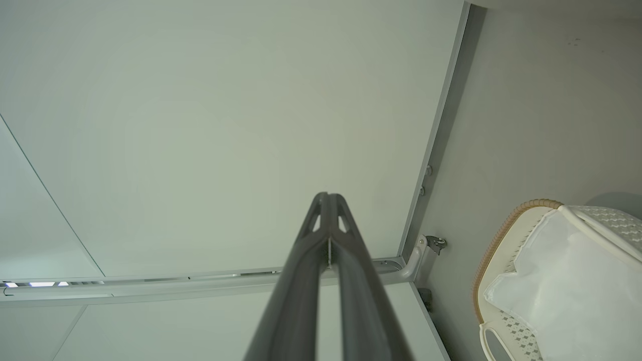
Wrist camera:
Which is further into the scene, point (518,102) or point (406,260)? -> point (406,260)
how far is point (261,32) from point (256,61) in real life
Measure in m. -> 0.066 metres
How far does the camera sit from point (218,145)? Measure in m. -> 0.699 metres
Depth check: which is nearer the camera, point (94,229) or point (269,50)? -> point (269,50)
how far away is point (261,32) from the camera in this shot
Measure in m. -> 0.573 metres
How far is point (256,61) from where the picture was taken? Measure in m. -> 0.603 metres
